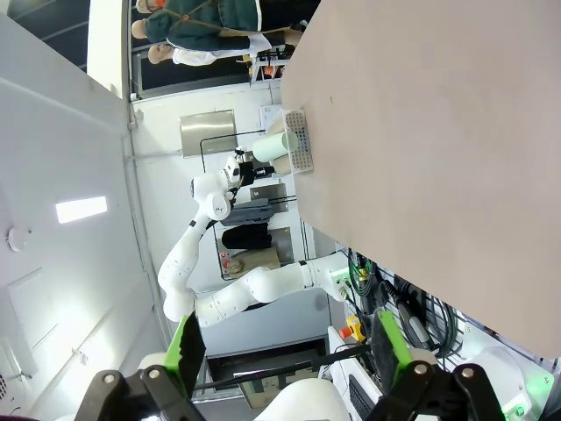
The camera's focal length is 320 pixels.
range to the spot at pixel column 420, row 101:
1.2 feet
more distant of the spot at pixel column 521, row 217 / the spot at pixel column 59, row 190:
the spot at pixel column 59, row 190
farther from lens, the spot at pixel column 137, row 30 or the spot at pixel column 506, row 260:
the spot at pixel column 137, row 30
the spot at pixel column 200, row 113 → the spot at pixel column 59, row 190 length:
7.9 feet
real distance the spot at pixel column 81, row 389 to the spot at pixel column 420, row 101:
9.1 feet
sensor-to-spot at pixel column 200, row 113 distance:
13.3 feet
the spot at pixel column 81, row 389 camera depth:
6.2 feet
